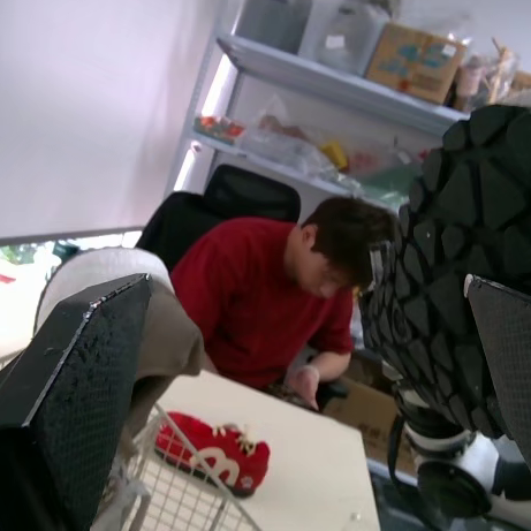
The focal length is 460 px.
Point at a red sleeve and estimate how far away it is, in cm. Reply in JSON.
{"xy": [207, 277], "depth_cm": 101.7}
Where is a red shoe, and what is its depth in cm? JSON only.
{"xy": [237, 461], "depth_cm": 54.9}
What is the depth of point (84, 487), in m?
0.068
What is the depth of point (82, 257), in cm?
27.4
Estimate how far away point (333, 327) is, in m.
1.222
